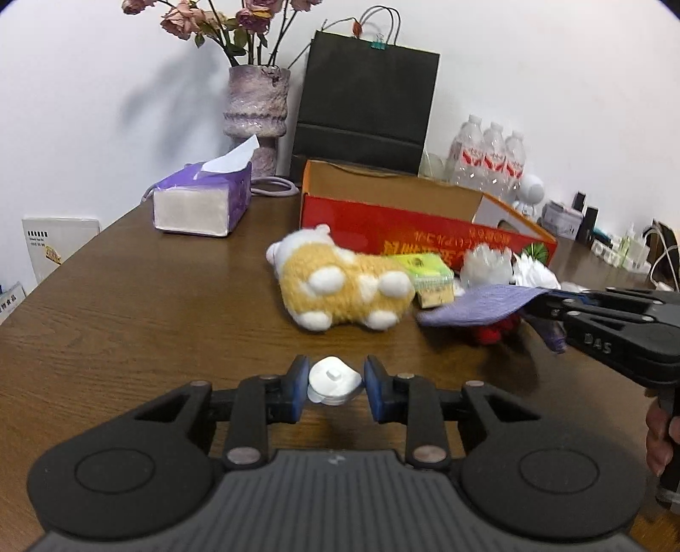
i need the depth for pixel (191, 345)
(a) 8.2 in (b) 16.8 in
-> (a)
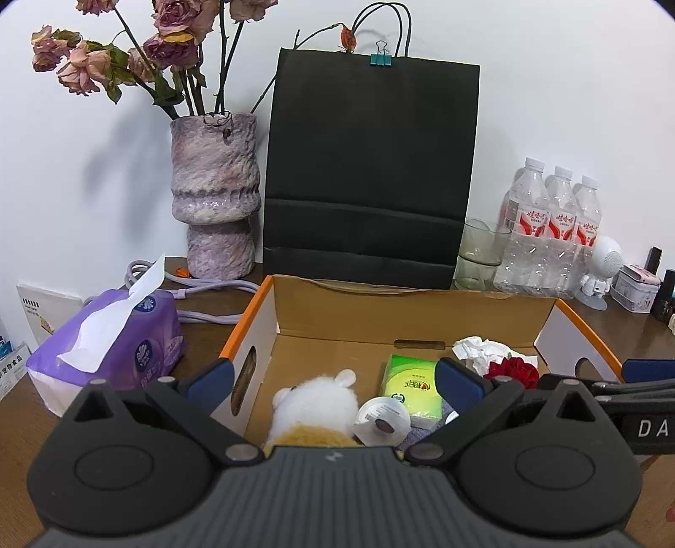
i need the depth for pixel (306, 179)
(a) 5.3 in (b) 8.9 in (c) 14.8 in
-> (c)
